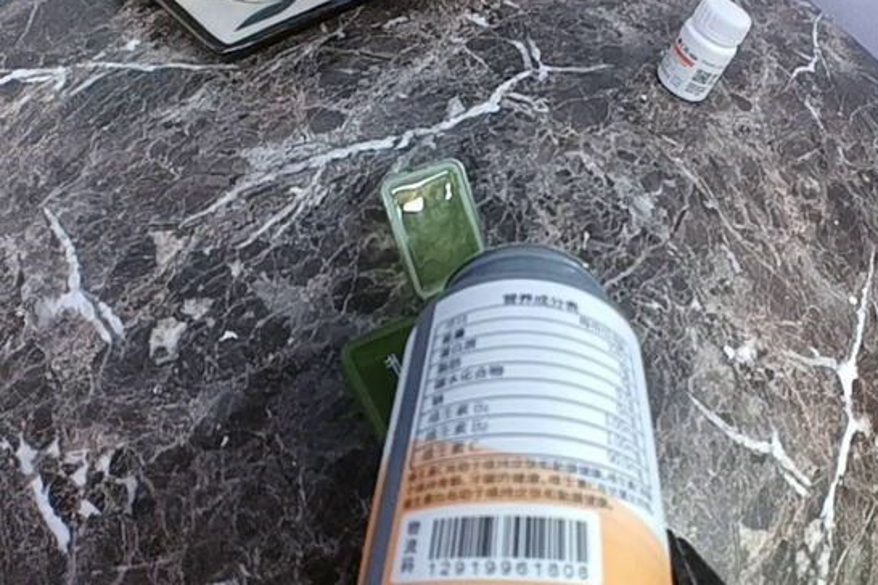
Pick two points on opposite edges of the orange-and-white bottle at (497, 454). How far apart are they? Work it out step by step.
Real size ≈ 4.5 cm
Edge pixels: (383, 454), (655, 454)
Apparent size = 655 − 383 = 272 px
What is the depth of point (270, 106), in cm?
21.6
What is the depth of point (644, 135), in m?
0.267
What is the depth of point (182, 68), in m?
0.214
